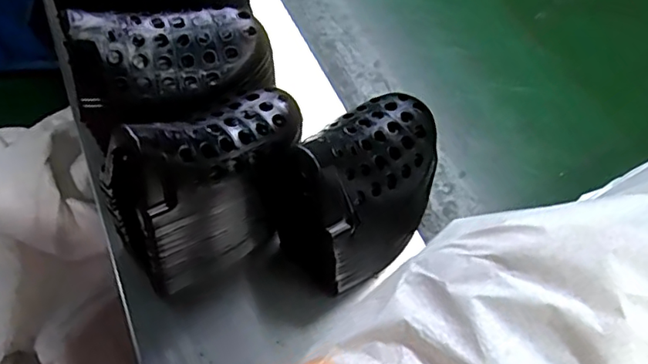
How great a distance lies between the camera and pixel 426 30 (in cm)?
60.9

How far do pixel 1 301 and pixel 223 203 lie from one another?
40.9 centimetres

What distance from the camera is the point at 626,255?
16.0cm

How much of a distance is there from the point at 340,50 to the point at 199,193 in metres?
0.305

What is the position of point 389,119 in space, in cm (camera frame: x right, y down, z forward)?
(4.9, -4.7, 40.8)

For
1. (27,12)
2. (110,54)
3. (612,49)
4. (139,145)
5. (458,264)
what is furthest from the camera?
(27,12)

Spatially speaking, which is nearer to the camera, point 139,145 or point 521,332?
point 521,332

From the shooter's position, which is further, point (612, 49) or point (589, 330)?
point (612, 49)

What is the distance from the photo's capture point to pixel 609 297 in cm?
15.5

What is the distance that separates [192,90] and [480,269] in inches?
11.76

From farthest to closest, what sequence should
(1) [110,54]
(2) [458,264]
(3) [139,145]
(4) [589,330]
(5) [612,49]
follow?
(5) [612,49], (1) [110,54], (3) [139,145], (2) [458,264], (4) [589,330]

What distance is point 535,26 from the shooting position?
62.3 centimetres

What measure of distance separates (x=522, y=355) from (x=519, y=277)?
0.024m

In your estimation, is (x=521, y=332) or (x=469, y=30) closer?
(x=521, y=332)

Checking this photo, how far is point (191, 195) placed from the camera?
34.3 cm

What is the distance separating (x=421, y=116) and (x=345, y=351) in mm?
271

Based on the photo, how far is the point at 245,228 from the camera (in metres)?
0.410

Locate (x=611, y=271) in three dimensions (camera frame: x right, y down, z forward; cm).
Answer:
(8.2, 2.6, 15.8)

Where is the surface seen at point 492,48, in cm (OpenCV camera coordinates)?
(18.3, -14.6, 59.7)

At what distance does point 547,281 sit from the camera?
16.4 cm

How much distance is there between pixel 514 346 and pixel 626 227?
0.049 m

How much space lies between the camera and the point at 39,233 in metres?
0.591

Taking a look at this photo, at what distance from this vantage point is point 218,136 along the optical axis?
0.349 m
